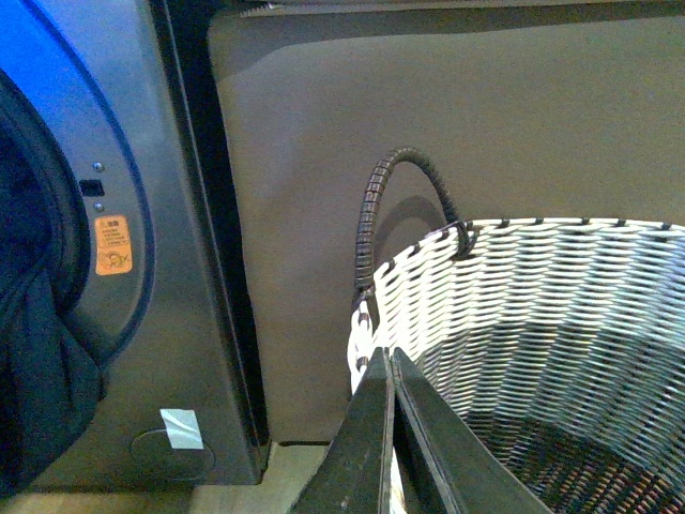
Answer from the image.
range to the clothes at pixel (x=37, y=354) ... 43 centimetres
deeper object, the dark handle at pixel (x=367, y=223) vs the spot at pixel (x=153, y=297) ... The spot at pixel (x=153, y=297)
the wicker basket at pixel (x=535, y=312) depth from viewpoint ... 45 centimetres
